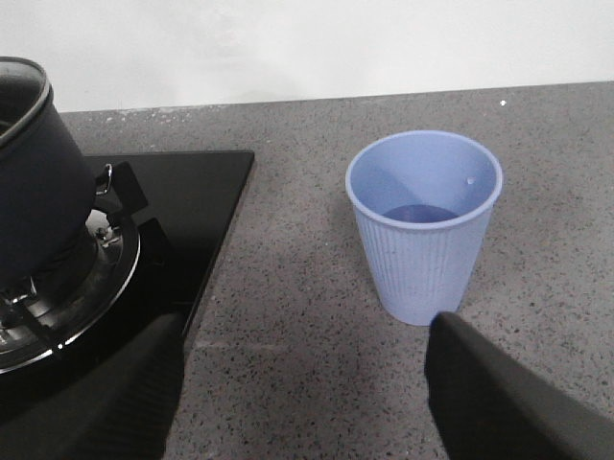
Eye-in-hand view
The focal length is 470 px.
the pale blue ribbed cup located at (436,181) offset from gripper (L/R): right by 78 millimetres
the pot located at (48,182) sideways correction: left by 163 millimetres
